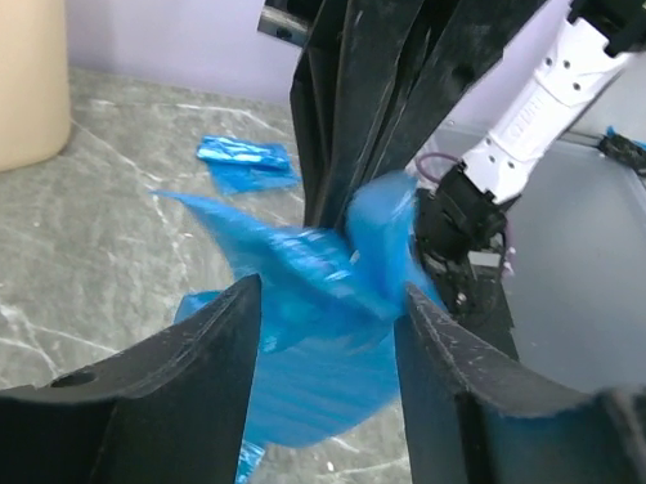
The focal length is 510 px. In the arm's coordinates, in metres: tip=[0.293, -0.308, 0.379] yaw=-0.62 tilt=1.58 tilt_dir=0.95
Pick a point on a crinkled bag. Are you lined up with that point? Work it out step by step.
Crinkled bag: at (332, 291)
Where the gripper would land if it went straight down: (317, 310)
Gap right in the picture ≈ 0.000 m
Gap up in the picture ≈ -0.005 m (measured parallel to the ground, though from here the point appears above the landing spot)
Picture right, in the arm's axes = (cos(yaw), sin(yaw)) = (cos(-0.62), sin(-0.62)) = (0.814, -0.581)
Picture up, in the arm's axes = (-sin(yaw), cos(yaw)) = (0.581, 0.814)
Move = gap right × picture right + gap up × picture up = 0.000 × (0.814, -0.581) + (-0.005) × (0.581, 0.814) = (-0.003, -0.004) m
New position = tip + move = (0.293, -0.308) + (-0.003, -0.004) = (0.290, -0.312) m
Length of the move = √((-0.003)² + (-0.004)²) = 0.005 m
Lined up (within 0.02 m)? 0.005 < 0.02, so yes
